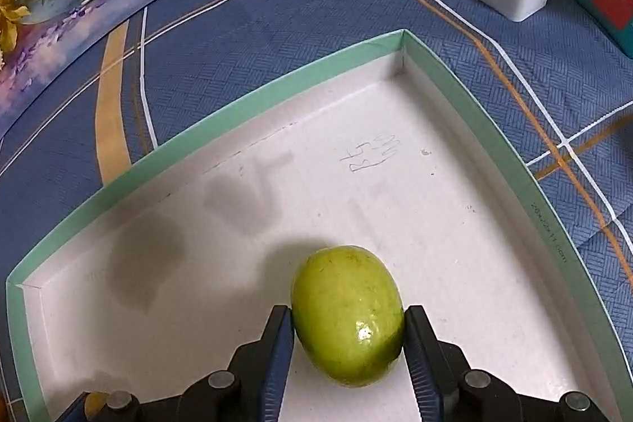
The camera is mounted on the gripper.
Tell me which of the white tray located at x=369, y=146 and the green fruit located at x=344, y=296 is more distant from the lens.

Probably the white tray.

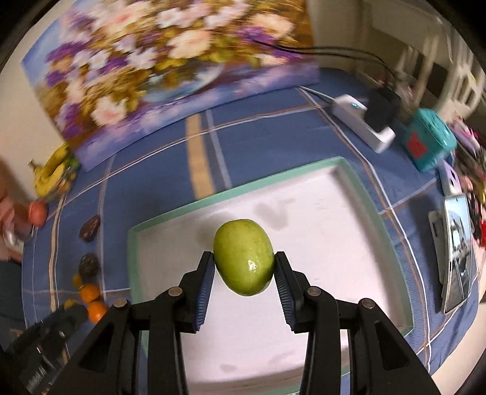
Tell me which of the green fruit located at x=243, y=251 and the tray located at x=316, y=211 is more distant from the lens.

Probably the tray.

